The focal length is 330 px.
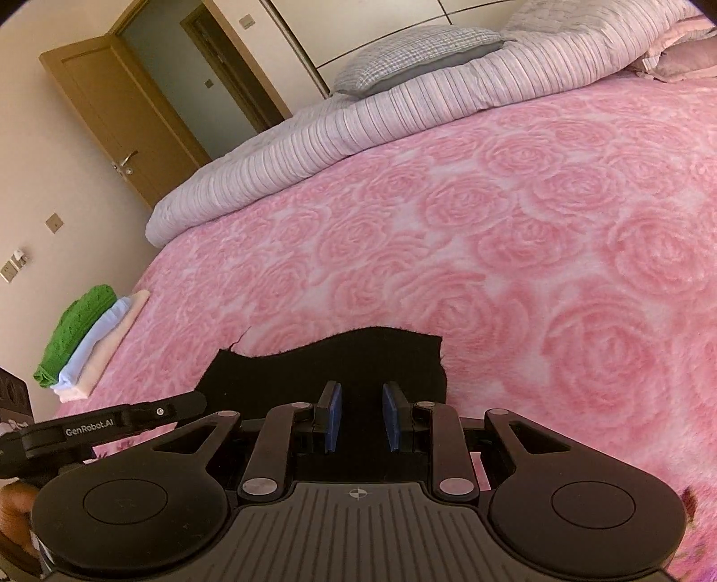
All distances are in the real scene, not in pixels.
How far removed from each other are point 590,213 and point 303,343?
32.3 centimetres

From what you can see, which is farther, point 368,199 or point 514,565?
point 368,199

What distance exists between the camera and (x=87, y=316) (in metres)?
0.57

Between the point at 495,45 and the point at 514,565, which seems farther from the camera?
the point at 495,45

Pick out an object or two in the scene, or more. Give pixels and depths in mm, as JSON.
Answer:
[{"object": "pink rose-patterned fleece bedspread", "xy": [516, 233], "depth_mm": 297}]

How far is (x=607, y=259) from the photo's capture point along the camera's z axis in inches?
8.59

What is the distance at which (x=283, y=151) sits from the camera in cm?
68.7

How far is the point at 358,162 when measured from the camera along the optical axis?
634mm

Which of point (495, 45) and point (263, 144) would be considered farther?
point (263, 144)

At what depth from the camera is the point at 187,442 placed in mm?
71

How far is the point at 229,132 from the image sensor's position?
9.810ft

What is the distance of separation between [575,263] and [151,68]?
4082mm

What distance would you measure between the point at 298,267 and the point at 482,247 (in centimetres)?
25.2

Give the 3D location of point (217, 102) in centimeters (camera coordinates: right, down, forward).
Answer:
(-146.4, -214.0, 275.2)

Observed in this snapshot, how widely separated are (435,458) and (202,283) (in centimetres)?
64.3

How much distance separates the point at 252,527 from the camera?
0.04 meters

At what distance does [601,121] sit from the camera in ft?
1.15

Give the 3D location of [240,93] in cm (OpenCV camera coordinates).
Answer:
(-119.7, -219.0, 271.9)
